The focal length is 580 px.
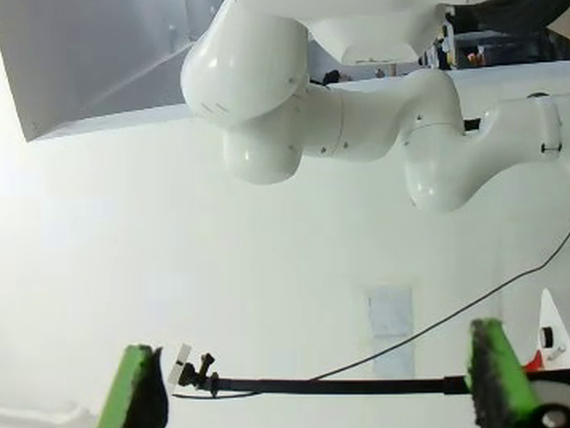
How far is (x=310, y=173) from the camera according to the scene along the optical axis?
1984 millimetres

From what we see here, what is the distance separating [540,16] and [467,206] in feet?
5.923

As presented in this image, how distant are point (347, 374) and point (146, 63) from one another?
1969 millimetres

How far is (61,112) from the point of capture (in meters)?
2.284

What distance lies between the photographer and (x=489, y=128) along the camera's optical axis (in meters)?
0.866

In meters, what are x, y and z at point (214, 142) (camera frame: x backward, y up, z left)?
(-1.971, 0.244, 0.245)

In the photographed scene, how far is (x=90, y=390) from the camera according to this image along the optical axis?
253.3cm

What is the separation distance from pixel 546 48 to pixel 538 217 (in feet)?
4.677

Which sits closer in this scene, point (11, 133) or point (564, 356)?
point (564, 356)

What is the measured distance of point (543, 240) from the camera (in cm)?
201.5

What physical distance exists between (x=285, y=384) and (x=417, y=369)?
5.938 feet

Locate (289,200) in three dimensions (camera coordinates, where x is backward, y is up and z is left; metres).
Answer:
(-2.035, 0.048, -0.016)

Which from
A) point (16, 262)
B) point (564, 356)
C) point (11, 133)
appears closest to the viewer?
point (564, 356)

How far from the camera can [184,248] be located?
2.159 meters

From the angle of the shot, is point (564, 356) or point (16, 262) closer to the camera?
point (564, 356)

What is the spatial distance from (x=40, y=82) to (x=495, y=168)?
189.8 centimetres

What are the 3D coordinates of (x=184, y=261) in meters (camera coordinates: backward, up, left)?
(-2.181, -0.182, 0.387)

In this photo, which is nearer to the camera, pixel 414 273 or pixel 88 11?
pixel 414 273

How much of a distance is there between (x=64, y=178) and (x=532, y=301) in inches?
74.18

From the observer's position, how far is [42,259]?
2.246 meters

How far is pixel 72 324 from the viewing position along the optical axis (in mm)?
2376

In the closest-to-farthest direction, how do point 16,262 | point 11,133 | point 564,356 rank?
point 564,356 < point 11,133 < point 16,262

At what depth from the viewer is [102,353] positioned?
2425mm
